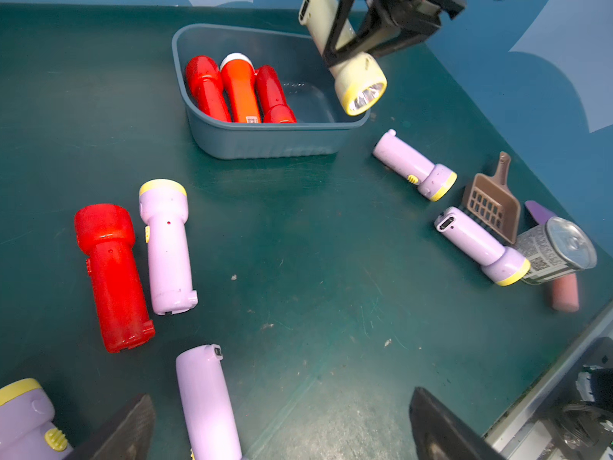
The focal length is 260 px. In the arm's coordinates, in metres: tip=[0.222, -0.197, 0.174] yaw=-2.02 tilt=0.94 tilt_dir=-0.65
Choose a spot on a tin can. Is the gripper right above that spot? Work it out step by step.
Tin can: pixel (556, 246)
Where the gripper would land: (235, 376)
Gap right in the picture ≈ 0.384 m
Gap up in the picture ≈ 0.134 m
Picture right, in the arm's axes = (cos(yaw), sin(yaw)) = (cos(-2.02), sin(-2.02)) = (-0.434, -0.901)
Picture up, in the arm's axes = (-sin(yaw), cos(yaw)) = (0.901, -0.434)
Move = gap right × picture right + gap up × picture up = 0.384 × (-0.434, -0.901) + 0.134 × (0.901, -0.434) = (-0.046, -0.404) m
Target = tip + move = (0.222, -0.197) + (-0.046, -0.404) = (0.176, -0.601) m
Distance to move = √((-0.046)² + (-0.404)²) = 0.407 m
Lined up (within 0.02 m)? 0.407 ≥ 0.02, so no
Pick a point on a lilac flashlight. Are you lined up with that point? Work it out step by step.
Lilac flashlight: pixel (505, 265)
Where the gripper would land: (235, 376)
Gap right in the picture ≈ 0.330 m
Gap up in the picture ≈ 0.116 m
Picture right, in the arm's axes = (cos(yaw), sin(yaw)) = (cos(-2.02), sin(-2.02)) = (-0.434, -0.901)
Picture up, in the arm's axes = (-sin(yaw), cos(yaw)) = (0.901, -0.434)
Move = gap right × picture right + gap up × picture up = 0.330 × (-0.434, -0.901) + 0.116 × (0.901, -0.434) = (-0.039, -0.348) m
Target = tip + move = (0.222, -0.197) + (-0.039, -0.348) = (0.183, -0.545) m
Distance to move = √((-0.039)² + (-0.348)²) = 0.350 m
Lined up (within 0.02 m)? 0.350 ≥ 0.02, so no
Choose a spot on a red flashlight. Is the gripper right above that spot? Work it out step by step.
Red flashlight: pixel (104, 227)
Where the gripper would land: (235, 376)
Gap right in the picture ≈ -0.121 m
Gap up in the picture ≈ 0.107 m
Picture right, in the arm's axes = (cos(yaw), sin(yaw)) = (cos(-2.02), sin(-2.02)) = (-0.434, -0.901)
Picture up, in the arm's axes = (-sin(yaw), cos(yaw)) = (0.901, -0.434)
Move = gap right × picture right + gap up × picture up = -0.121 × (-0.434, -0.901) + 0.107 × (0.901, -0.434) = (0.149, 0.063) m
Target = tip + move = (0.222, -0.197) + (0.149, 0.063) = (0.371, -0.134) m
Distance to move = √(0.149² + 0.063²) = 0.162 m
Lined up (within 0.02 m)? 0.162 ≥ 0.02, so no
